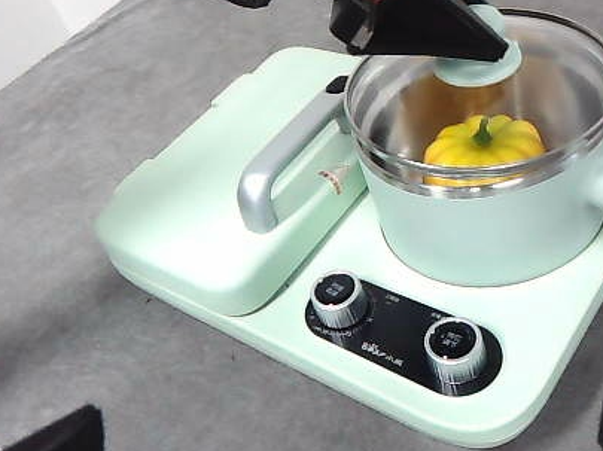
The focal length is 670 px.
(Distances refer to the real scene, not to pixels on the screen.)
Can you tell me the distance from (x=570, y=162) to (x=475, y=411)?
0.144m

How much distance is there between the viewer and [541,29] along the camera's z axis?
1.368ft

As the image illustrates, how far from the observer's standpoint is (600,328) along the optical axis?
42.8cm

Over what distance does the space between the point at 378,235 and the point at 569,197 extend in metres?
0.142

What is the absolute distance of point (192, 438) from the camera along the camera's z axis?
46.3 cm

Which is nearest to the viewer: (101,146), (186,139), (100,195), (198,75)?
(186,139)

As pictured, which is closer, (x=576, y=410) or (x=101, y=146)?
(x=576, y=410)

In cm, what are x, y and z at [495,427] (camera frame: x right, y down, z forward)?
(10.3, 10.8, 34.8)

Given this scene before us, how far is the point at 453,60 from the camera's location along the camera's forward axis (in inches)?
15.12

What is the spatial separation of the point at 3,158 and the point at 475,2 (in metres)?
0.607

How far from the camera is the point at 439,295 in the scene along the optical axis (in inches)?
16.52

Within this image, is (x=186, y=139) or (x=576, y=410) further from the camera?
(x=186, y=139)

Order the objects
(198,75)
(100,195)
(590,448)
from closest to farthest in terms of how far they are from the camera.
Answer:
(590,448) < (100,195) < (198,75)

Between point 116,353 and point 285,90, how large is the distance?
25.4cm

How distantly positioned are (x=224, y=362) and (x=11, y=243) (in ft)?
0.996

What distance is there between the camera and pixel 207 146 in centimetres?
54.5

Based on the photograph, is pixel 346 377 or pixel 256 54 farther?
pixel 256 54

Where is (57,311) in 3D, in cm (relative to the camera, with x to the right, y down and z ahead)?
(-21.0, 7.5, 59.5)

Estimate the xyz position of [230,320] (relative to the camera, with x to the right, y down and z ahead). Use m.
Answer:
(-0.048, 0.065, 0.457)

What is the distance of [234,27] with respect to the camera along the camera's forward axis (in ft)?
2.871

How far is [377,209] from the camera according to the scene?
45.0cm

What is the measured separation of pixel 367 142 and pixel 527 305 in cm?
13.8

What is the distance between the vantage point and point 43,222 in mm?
693
